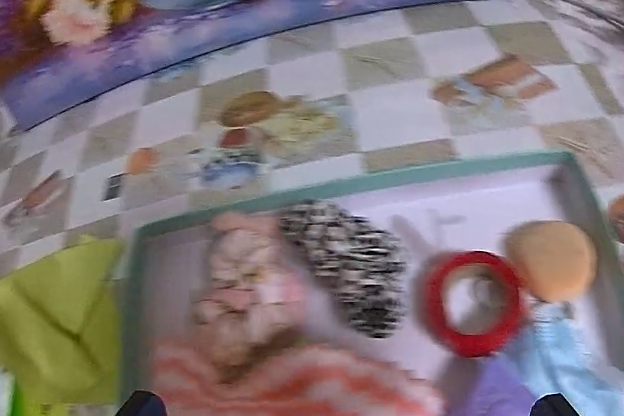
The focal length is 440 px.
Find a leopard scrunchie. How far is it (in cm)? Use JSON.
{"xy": [351, 272], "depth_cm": 20.4}
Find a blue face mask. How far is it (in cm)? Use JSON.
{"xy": [577, 378], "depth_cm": 19.2}
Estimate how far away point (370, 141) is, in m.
0.304
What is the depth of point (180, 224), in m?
0.275
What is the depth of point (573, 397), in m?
0.187
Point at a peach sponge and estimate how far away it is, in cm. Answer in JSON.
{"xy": [552, 261], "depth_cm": 22.6}
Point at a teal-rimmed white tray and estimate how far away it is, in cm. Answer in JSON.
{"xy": [599, 225], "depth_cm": 22.4}
